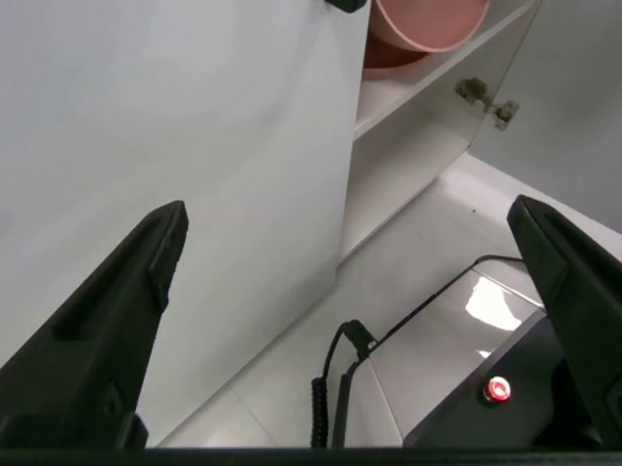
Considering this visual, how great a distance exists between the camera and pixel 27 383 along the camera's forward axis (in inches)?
2.92

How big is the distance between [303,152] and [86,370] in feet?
0.848

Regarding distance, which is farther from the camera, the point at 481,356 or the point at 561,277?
the point at 481,356

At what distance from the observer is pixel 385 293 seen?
2.457ft

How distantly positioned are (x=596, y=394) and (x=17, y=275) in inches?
8.74

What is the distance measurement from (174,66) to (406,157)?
23.70 inches

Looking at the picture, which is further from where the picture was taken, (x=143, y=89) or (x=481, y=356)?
(x=481, y=356)

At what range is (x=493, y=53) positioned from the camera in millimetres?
621

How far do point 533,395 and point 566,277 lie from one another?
1.396 ft

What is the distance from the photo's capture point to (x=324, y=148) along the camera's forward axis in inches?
13.23

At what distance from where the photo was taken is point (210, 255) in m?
0.307

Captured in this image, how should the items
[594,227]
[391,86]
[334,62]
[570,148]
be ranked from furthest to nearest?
[594,227] > [570,148] > [391,86] > [334,62]

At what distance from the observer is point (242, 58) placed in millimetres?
216

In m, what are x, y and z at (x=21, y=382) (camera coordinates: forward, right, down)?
(0.074, -0.050, 0.026)

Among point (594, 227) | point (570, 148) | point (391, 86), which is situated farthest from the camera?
point (594, 227)

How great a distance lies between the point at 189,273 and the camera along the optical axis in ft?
0.990

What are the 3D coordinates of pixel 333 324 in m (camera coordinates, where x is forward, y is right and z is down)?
(0.718, 0.041, 0.155)

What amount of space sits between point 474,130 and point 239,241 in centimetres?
56.0

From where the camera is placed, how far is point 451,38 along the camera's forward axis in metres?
0.386

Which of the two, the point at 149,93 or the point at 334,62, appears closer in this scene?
the point at 149,93

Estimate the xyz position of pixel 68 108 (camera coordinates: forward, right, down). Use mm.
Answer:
(165, -92, -48)

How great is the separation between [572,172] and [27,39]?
0.749 metres

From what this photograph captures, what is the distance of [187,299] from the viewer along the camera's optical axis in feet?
1.051
